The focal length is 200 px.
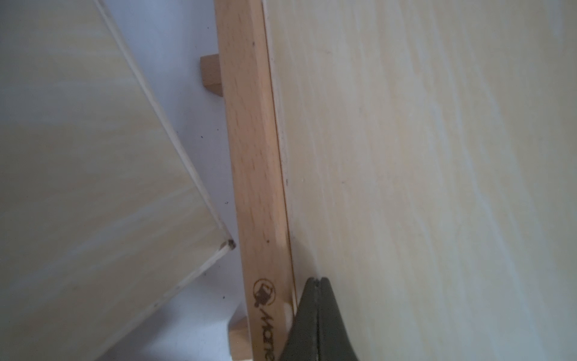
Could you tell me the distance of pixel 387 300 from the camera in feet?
0.302

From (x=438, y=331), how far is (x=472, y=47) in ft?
0.393

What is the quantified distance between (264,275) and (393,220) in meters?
0.061

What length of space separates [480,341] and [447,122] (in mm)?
91

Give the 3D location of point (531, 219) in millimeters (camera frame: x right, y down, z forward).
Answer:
(104, 15, 88)

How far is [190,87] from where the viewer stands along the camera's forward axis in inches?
5.17

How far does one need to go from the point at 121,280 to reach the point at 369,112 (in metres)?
0.114

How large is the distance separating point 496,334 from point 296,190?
0.346ft

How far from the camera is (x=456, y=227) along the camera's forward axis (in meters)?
0.089

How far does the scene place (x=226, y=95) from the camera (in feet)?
0.279

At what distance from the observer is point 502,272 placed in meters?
0.088

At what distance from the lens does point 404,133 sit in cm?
9.2

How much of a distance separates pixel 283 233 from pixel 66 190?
72 mm

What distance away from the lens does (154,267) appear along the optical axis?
0.075m

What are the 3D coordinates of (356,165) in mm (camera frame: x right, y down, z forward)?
(28, -8, 94)

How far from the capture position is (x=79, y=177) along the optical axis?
2.51 inches

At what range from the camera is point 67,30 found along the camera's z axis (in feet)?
0.220

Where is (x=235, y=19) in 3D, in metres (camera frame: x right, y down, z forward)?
(-0.026, -0.066, 0.087)
